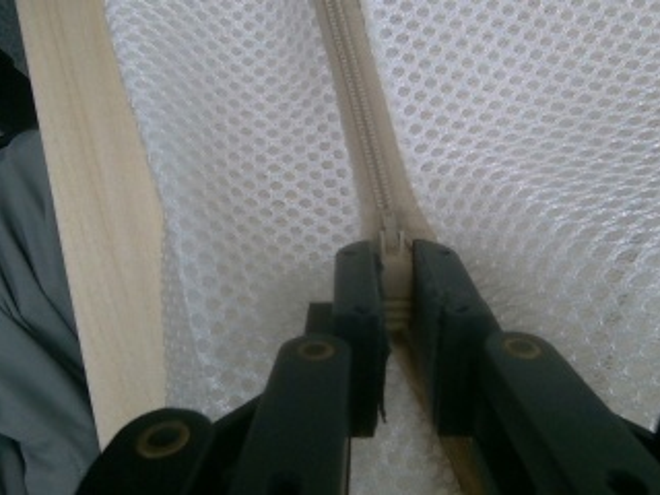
[request] Give a pixel on a zipper slider, and its distance along the optical axis in mm.
[reply] [390, 242], 92 mm
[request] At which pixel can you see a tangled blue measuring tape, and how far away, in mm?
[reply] The camera can't see the tangled blue measuring tape from here.
